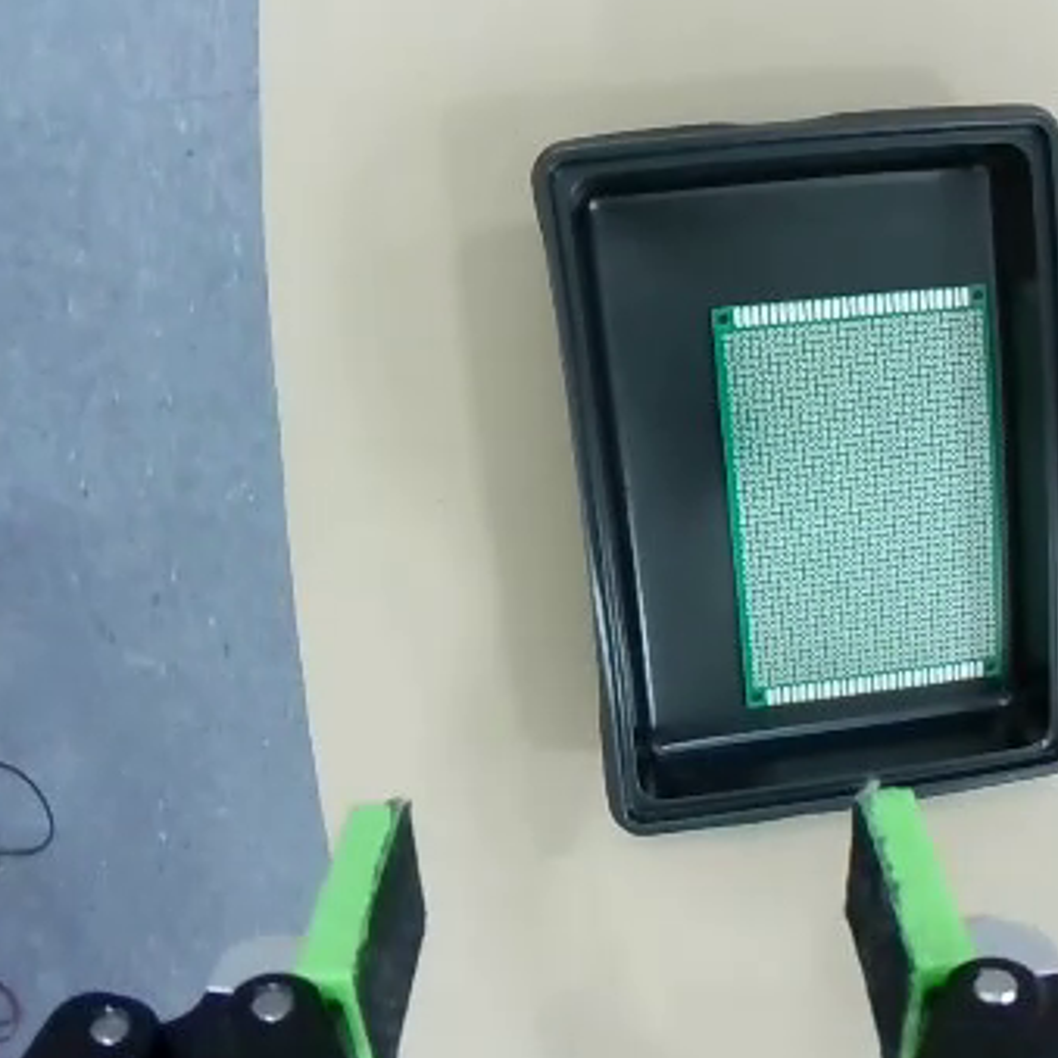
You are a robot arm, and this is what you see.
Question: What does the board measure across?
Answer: approx. 82 millimeters

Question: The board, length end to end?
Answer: approx. 120 millimeters

